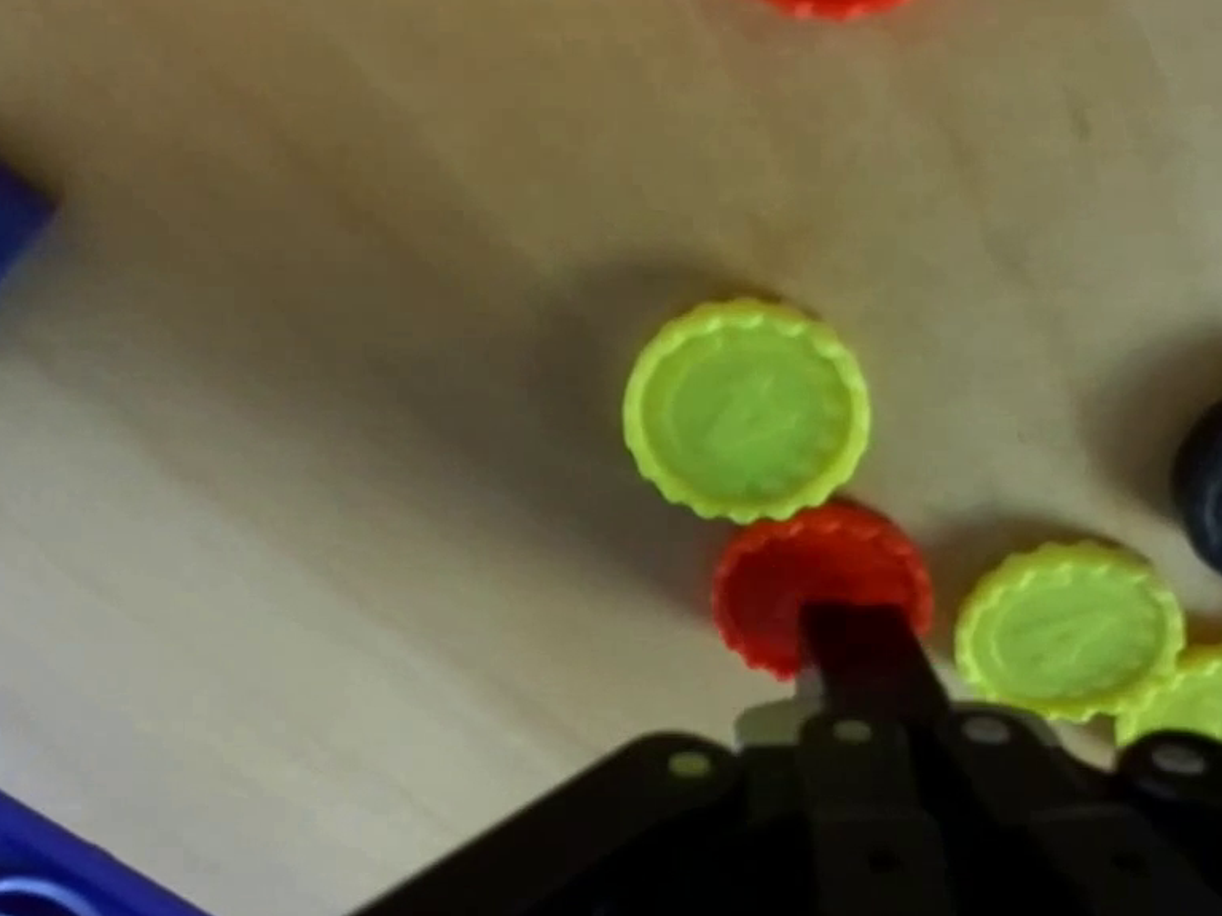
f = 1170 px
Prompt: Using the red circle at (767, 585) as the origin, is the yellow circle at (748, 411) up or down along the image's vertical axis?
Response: up

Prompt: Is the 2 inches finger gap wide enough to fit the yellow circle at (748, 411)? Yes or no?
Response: Yes

